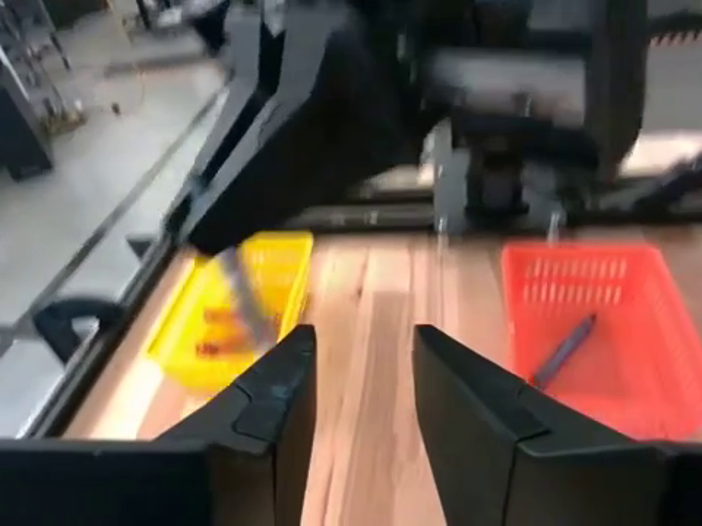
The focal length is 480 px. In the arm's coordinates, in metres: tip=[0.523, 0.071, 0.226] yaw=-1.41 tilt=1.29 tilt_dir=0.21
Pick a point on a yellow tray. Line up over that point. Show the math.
Yellow tray: at (275, 250)
Where the gripper would land: below the picture
Offset right in the picture ~ -0.092 m
Offset up in the picture ~ 0.301 m
Picture right, in the arm's axes = (cos(yaw), sin(yaw)) = (cos(-1.41), sin(-1.41)) = (0.160, -0.987)
Picture up, in the arm's axes = (-sin(yaw), cos(yaw)) = (0.987, 0.160)
Move = offset right * picture right + offset up * picture up = -0.092 * (0.160, -0.987) + 0.301 * (0.987, 0.160) = (0.282, 0.139) m
New position = tip + move = (0.523, 0.071) + (0.282, 0.139) = (0.805, 0.210) m
Distance to move = sqrt(0.282**2 + 0.139**2) = 0.314 m
Lined up before moving (within 0.02 m)? 0.314 >= 0.02, so no
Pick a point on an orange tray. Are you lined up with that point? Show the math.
Orange tray: at (636, 380)
Where the gripper would land: below the picture
Offset right in the picture ~ 0.174 m
Offset up in the picture ~ 0.146 m
Picture right, in the arm's axes = (cos(yaw), sin(yaw)) = (cos(-1.41), sin(-1.41)) = (0.160, -0.987)
Picture up, in the arm's axes = (-sin(yaw), cos(yaw)) = (0.987, 0.160)
Move = offset right * picture right + offset up * picture up = 0.174 * (0.160, -0.987) + 0.146 * (0.987, 0.160) = (0.172, -0.148) m
New position = tip + move = (0.523, 0.071) + (0.172, -0.148) = (0.695, -0.077) m
Distance to move = sqrt(0.172**2 + (-0.148)**2) = 0.227 m
Lined up (within 0.02 m)? 0.227 >= 0.02, so no
